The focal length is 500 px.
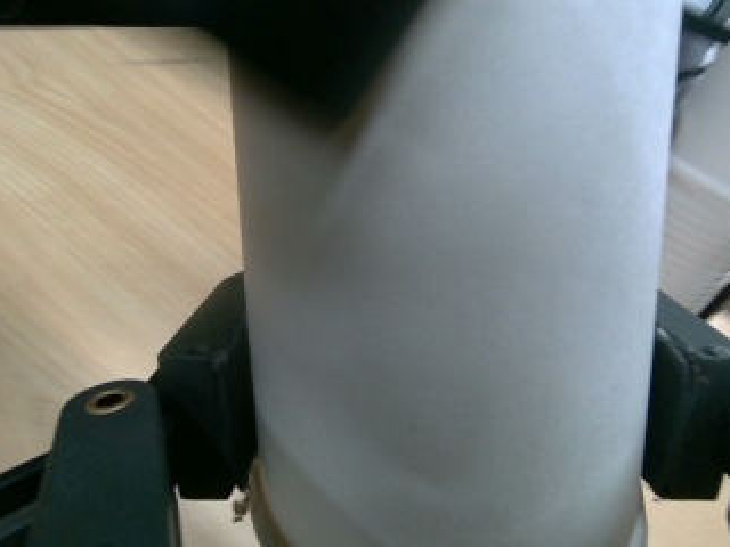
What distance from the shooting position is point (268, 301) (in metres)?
0.067

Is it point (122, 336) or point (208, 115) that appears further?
point (208, 115)

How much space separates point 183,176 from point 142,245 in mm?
70

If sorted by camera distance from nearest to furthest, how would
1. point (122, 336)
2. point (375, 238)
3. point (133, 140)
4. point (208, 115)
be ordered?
point (375, 238) < point (122, 336) < point (133, 140) < point (208, 115)

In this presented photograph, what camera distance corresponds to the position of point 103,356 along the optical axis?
197mm

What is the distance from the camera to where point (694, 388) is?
0.221 feet

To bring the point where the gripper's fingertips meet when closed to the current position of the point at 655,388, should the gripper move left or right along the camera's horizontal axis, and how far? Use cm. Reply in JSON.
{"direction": "right", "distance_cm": 3.1}

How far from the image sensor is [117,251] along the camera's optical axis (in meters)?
0.243

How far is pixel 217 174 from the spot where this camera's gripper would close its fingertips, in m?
0.241

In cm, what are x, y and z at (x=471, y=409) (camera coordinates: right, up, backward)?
(1.3, -1.7, -6.0)

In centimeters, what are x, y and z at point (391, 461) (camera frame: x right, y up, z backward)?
(0.4, -2.5, -6.5)

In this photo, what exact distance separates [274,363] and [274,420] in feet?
0.034

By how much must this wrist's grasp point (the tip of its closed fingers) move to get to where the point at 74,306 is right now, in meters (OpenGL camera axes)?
(-0.136, -0.005, -0.100)

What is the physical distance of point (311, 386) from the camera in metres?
0.066

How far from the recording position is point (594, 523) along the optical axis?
0.228 feet

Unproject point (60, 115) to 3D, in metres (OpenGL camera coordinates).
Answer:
(-0.192, 0.100, -0.320)

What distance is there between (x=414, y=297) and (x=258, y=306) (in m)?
0.025

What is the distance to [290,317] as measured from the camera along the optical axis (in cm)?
6.4

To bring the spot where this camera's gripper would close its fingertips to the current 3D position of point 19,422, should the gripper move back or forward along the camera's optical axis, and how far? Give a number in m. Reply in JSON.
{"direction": "forward", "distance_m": 0.059}

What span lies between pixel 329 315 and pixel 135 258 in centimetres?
21.1

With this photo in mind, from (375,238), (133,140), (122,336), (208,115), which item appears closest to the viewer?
(375,238)

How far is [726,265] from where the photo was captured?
0.232 metres

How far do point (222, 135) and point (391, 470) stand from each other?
1.089 feet

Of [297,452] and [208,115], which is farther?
[208,115]

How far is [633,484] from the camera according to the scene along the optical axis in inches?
2.86

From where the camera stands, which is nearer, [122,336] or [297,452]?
[297,452]
